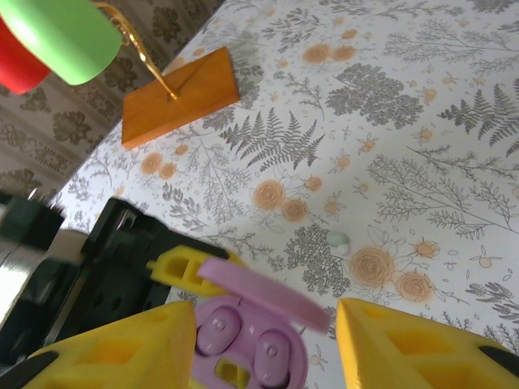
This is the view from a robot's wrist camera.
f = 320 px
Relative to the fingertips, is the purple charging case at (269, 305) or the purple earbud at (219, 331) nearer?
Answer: the purple charging case
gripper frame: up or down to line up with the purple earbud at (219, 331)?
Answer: down
